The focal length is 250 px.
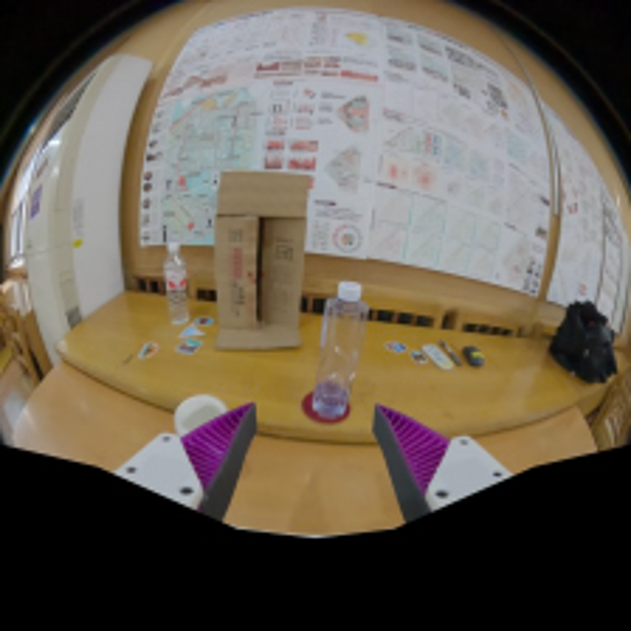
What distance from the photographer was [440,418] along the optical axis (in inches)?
16.52

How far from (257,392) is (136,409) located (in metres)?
0.280

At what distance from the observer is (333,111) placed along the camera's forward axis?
0.556 m

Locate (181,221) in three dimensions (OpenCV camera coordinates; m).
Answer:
(-0.470, -0.328, 0.726)

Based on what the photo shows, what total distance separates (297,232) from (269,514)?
0.588 m

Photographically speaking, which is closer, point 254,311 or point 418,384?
point 418,384

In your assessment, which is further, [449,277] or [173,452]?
[449,277]

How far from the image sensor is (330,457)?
381 millimetres

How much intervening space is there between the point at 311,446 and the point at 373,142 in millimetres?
805

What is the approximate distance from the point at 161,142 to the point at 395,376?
3.568ft

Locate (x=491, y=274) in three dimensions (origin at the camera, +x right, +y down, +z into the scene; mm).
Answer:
(654, -149, 736)

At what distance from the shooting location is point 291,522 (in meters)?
0.260

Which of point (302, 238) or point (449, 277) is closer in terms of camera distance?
point (302, 238)

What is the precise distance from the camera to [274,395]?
450 millimetres

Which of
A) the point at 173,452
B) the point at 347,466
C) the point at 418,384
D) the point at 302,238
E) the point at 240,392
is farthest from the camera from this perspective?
the point at 302,238

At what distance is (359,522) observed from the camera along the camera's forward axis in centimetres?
26.5

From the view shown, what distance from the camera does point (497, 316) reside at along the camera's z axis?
80.3cm

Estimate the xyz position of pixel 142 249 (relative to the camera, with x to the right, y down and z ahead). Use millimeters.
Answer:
(-693, -261, 776)

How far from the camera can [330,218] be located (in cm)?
70.4

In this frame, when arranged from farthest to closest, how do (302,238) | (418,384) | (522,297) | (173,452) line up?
(522,297) → (302,238) → (418,384) → (173,452)

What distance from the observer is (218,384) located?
0.451 meters

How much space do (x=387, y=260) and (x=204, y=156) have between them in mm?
708

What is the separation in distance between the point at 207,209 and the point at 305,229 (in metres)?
0.389
